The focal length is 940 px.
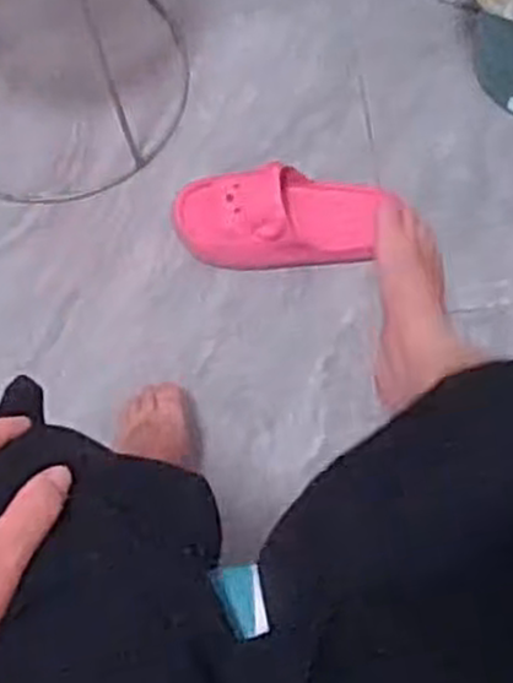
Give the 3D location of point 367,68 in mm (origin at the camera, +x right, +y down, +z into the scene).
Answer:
(147, -362, 1230)

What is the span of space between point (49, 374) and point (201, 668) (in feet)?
2.136

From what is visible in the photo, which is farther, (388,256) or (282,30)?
(282,30)

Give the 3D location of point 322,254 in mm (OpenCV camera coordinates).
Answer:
(76, -101, 1082)

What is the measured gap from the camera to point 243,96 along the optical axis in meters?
1.203

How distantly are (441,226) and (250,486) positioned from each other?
398 millimetres

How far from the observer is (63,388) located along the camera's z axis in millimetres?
1074

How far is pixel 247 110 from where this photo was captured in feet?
3.935

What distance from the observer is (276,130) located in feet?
3.918

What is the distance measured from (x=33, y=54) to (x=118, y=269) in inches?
12.40

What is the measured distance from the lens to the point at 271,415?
3.484ft

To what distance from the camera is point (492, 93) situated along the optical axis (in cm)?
122.3

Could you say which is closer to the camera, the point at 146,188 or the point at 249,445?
the point at 249,445

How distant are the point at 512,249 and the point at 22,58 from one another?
66.4 cm

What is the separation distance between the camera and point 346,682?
15.38 inches

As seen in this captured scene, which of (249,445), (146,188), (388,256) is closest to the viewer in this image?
(388,256)

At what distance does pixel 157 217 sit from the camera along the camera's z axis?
3.779ft

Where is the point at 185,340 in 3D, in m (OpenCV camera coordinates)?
(-0.080, -0.002, 1.087)

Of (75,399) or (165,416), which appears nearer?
(165,416)

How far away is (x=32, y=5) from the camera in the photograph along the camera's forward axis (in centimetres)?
122.3

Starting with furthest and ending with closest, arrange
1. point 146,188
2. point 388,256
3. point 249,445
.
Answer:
point 146,188, point 249,445, point 388,256

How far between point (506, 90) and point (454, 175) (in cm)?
14.8

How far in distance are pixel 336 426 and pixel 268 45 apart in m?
0.519
